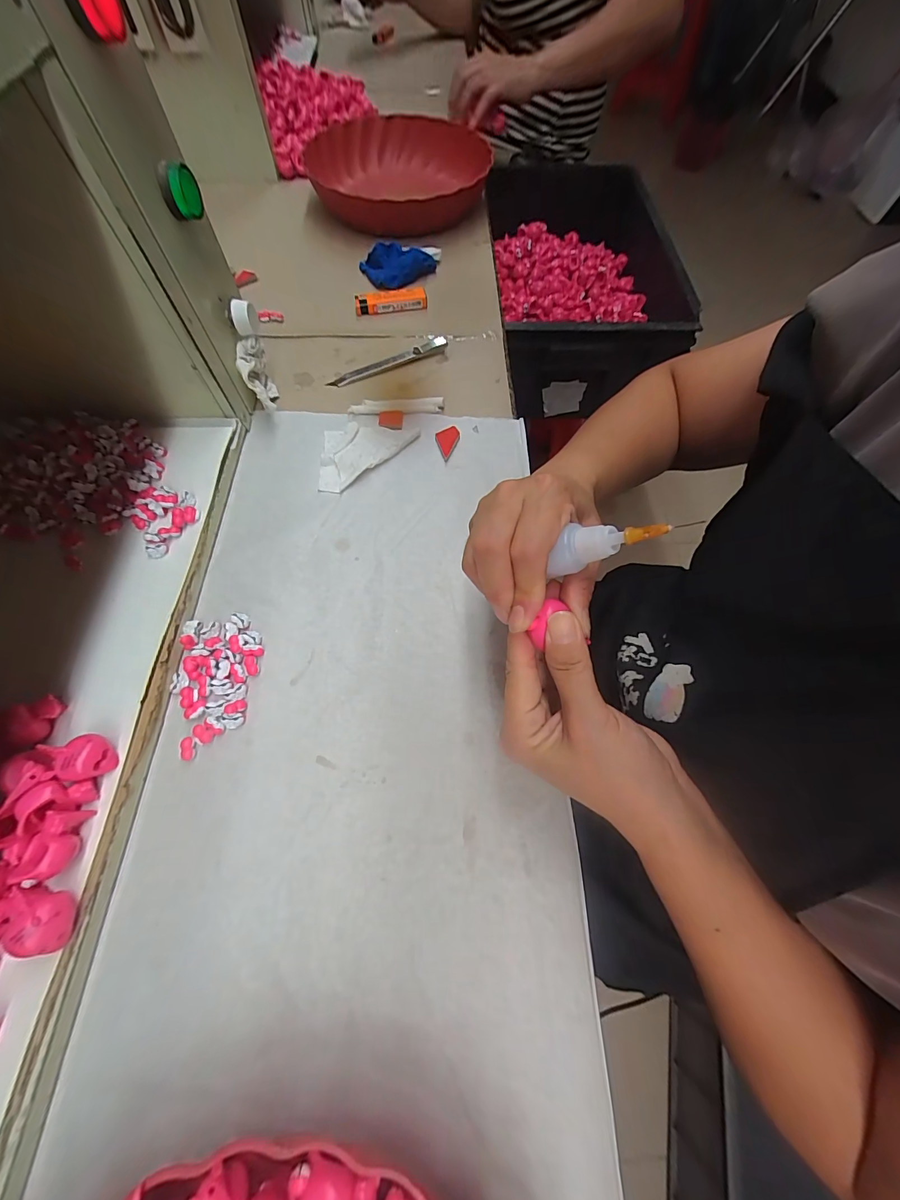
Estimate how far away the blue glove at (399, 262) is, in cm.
47.8
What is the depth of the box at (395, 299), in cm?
45.1
